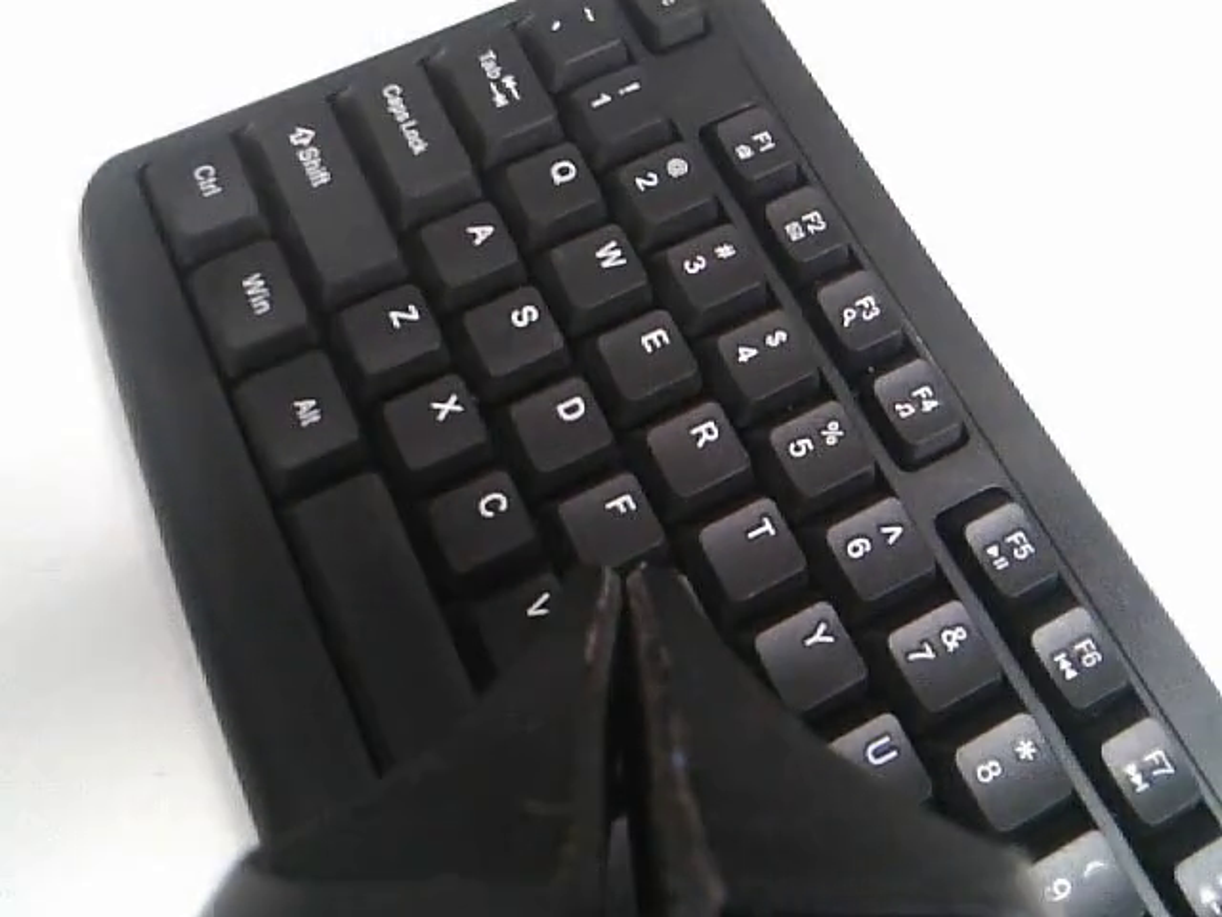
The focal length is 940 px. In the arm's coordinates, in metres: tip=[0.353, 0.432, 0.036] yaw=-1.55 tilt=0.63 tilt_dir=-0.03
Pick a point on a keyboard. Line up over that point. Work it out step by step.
Keyboard: at (554, 287)
Going straight down, the gripper lands at: (608, 684)
Gap right in the image ≈ -0.011 m
Gap up in the image ≈ 0.068 m
Image right, in the arm's axes = (cos(yaw), sin(yaw)) = (cos(-1.55), sin(-1.55)) = (0.021, -1.000)
Image up, in the arm's axes = (-sin(yaw), cos(yaw)) = (1.000, 0.021)
Move = gap right × image right + gap up × image up = -0.011 × (0.021, -1.000) + 0.068 × (1.000, 0.021) = (0.068, 0.012) m
New position = tip + move = (0.353, 0.432) + (0.068, 0.012) = (0.421, 0.444) m
Distance to move = √(0.068² + 0.012²) = 0.069 m
Lined up before moving (within 0.02 m)? 0.069 ≥ 0.02, so no
